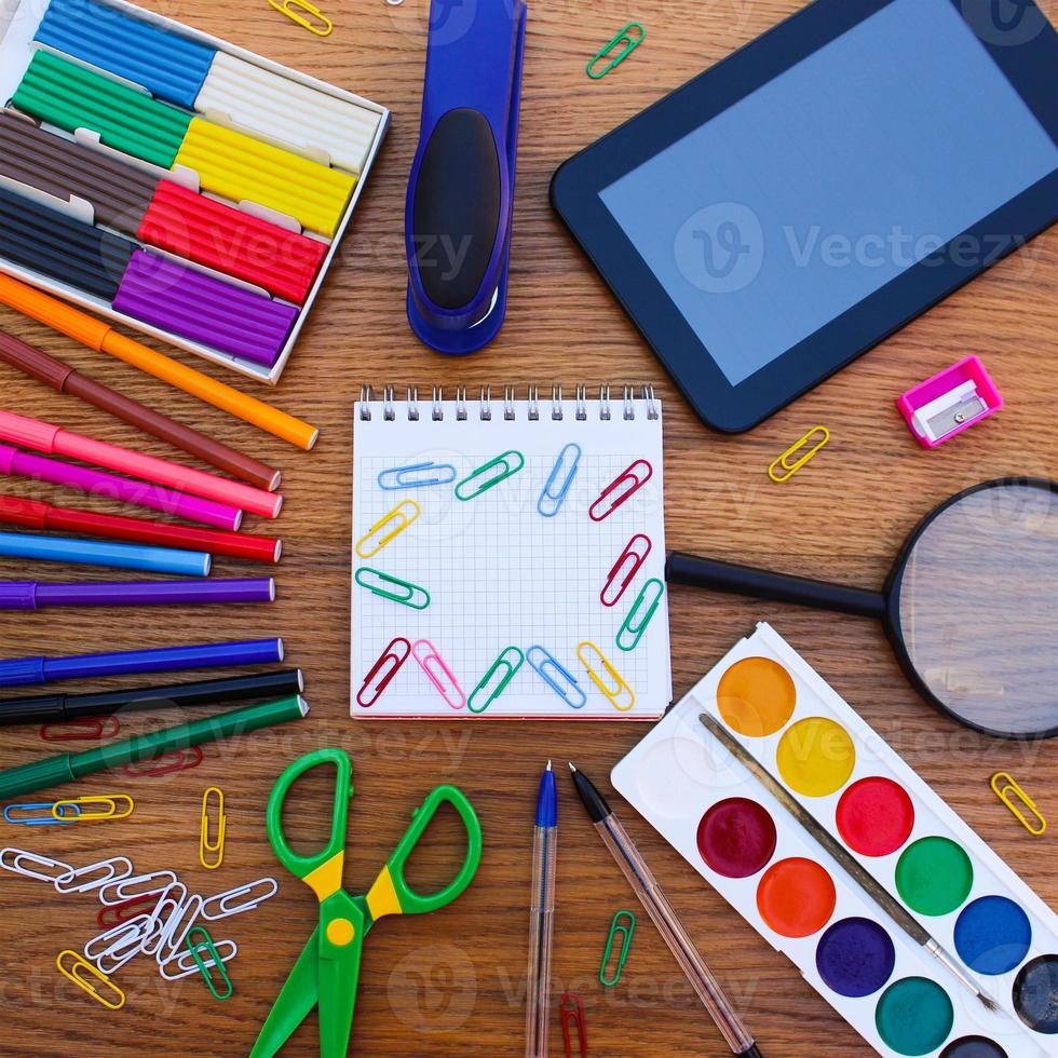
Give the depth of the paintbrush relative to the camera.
Roughly 50.5cm
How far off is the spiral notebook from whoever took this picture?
Roughly 51.4cm
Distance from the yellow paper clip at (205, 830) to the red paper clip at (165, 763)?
Roughly 2.6cm
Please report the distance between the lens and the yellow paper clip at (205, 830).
Roughly 50.9cm
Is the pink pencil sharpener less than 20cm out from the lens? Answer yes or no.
No
